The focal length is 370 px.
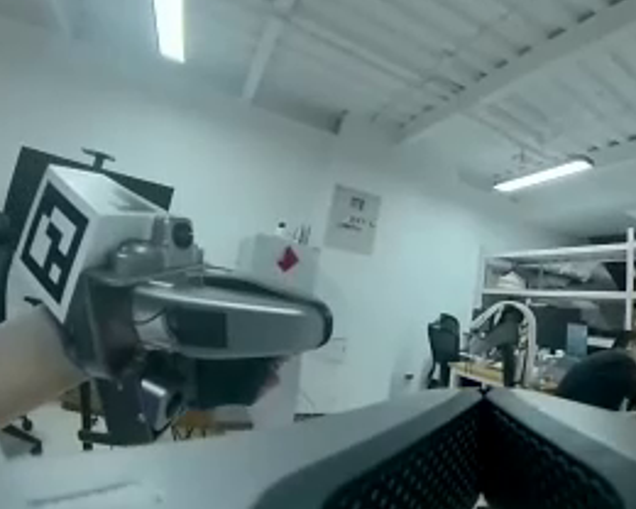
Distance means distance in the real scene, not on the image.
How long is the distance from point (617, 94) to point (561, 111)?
0.517m

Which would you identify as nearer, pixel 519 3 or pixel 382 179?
pixel 519 3

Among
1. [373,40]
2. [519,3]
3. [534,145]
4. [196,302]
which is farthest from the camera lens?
[534,145]

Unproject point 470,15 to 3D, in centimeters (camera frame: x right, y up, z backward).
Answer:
(79.3, 142.1, -179.9)

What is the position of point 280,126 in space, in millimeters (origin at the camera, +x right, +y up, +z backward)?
(-395, 1174, -3517)

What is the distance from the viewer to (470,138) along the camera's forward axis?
3263mm

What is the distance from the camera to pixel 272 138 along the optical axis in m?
3.494

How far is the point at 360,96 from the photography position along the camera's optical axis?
320.6 centimetres

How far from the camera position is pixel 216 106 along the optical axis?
3359mm

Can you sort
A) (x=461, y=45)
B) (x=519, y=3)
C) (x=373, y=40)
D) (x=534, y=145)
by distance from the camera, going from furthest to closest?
(x=534, y=145) → (x=373, y=40) → (x=461, y=45) → (x=519, y=3)

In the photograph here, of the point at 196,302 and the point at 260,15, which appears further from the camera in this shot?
the point at 260,15

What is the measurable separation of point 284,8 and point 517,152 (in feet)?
8.435

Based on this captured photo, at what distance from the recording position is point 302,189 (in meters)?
3.548

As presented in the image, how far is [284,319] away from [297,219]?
3.331 metres

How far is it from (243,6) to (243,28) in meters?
0.258

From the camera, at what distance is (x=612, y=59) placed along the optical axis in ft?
5.263

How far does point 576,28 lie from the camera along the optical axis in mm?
1483

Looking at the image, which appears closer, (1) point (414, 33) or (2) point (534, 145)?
(1) point (414, 33)

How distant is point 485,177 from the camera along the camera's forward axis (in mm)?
4028

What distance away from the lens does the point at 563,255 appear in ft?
9.649

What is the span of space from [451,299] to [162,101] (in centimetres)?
333.8

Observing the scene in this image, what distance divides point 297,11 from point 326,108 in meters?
1.359

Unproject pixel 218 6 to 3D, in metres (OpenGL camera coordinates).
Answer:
(-0.810, 1.659, -2.425)
